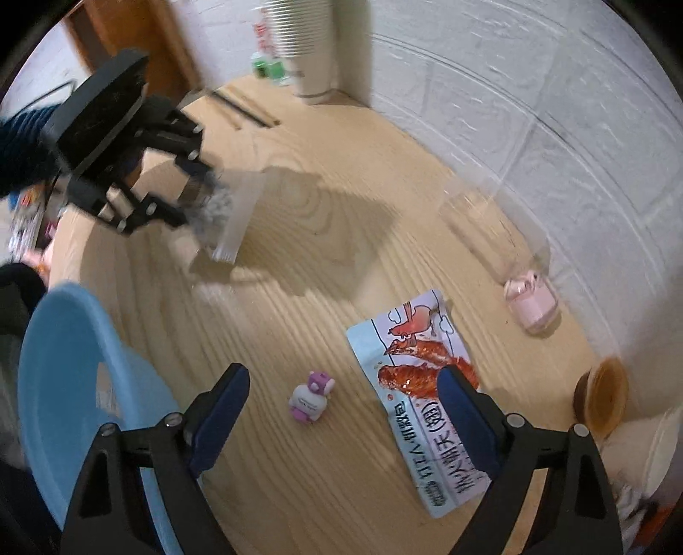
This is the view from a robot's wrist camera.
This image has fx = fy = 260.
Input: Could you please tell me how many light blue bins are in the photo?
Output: There is one light blue bin.
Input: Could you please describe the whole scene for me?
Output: A light wooden table stands against a white brick-patterned wall, with a colourful snack packet, a small purple-and-white figure and a small pink item on it. A black gripper at the upper left is by a clear plastic bag, and a stack of paper cups stands at the back. A light blue bin is at the lower left, and the dark fingers of the camera's own gripper reach in from the bottom.
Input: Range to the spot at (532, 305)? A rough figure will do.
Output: 14 cm
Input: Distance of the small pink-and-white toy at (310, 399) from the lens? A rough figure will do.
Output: 14 cm
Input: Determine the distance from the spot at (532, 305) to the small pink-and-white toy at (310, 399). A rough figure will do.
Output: 16 cm
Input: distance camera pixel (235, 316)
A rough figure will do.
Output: 17 cm
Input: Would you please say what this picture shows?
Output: It shows a wooden tabletop with a printed snack packet and a small purple-and-white figure on it, seen between dark gripper fingers, with another black gripper at the upper left.
